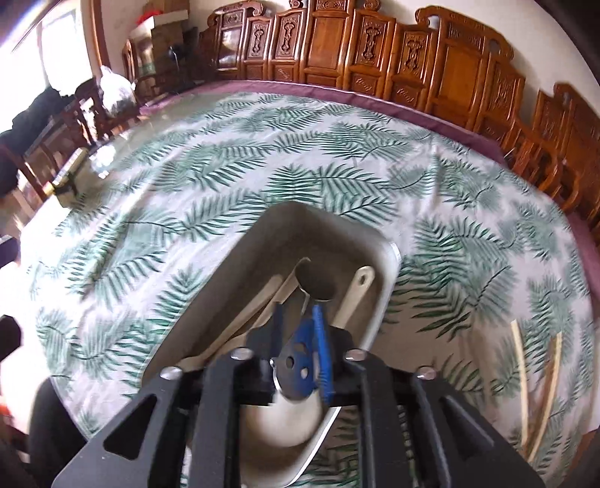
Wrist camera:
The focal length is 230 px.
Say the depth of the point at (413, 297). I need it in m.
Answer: Roughly 0.207m from the viewpoint.
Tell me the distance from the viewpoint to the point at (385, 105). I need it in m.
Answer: 0.835m from the camera.
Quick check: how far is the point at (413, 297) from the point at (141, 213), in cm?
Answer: About 36.9cm.
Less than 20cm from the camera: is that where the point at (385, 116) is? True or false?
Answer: false
